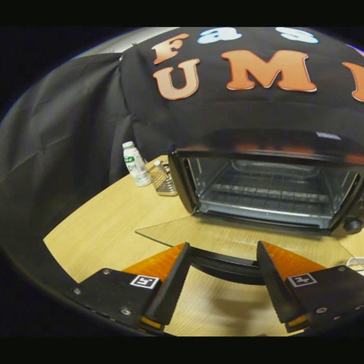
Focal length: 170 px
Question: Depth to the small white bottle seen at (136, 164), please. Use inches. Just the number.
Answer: 23.0

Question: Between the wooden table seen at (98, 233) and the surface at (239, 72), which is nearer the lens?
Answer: wooden table seen at (98, 233)

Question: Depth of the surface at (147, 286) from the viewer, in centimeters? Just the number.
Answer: 7.1

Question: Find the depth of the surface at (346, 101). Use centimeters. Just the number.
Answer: 33.0

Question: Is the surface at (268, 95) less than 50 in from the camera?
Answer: yes

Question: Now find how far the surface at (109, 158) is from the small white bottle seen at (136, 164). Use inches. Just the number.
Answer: 25.8

